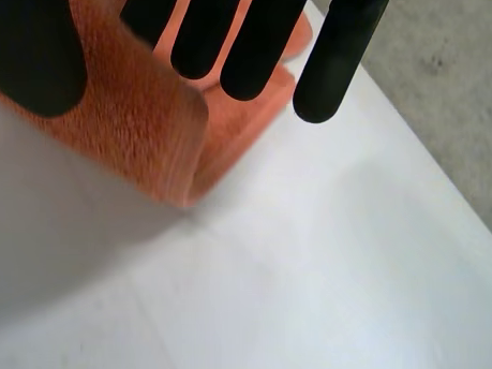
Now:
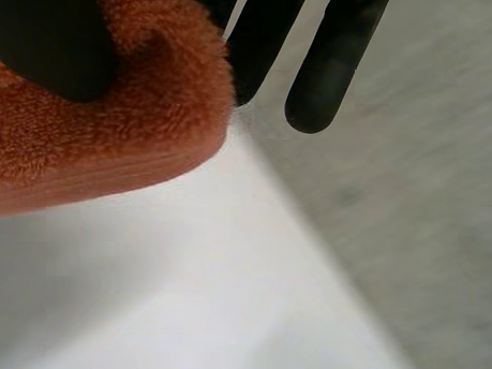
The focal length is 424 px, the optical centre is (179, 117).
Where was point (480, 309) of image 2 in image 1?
out of view
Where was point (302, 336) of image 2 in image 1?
[386, 174]
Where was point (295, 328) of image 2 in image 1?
[379, 166]
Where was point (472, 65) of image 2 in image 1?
out of view
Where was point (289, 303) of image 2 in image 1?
[372, 147]
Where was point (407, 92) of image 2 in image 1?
out of view
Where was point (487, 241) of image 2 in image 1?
out of view
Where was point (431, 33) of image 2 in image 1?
out of view
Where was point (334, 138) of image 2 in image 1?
[417, 8]
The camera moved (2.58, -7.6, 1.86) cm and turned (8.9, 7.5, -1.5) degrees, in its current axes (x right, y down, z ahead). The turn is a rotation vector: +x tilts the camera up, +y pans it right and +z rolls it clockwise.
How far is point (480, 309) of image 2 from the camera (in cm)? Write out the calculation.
In image 1: out of view, so can't triangulate
Estimated depth ≈ 49.6 cm
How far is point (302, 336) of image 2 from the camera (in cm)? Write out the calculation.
In image 1: (386, 174)
Lens distortion: small
Corrected for the turn = (386, 174) rotated by (-8.9, -7.5, 1.5) degrees = (324, 243)
Disparity in y = 243 - 336 = -93 px
Pixels from centre = 243 - 117 = 126 px
Depth = (focal length · move down - pixels from centre · move ahead) / disparity = (424 · (-7.6) - 126 · 1.86) / (-93) = (-3222.4 - 234.36) / (-93) = -3456.76 / (-93) = 37.2 cm
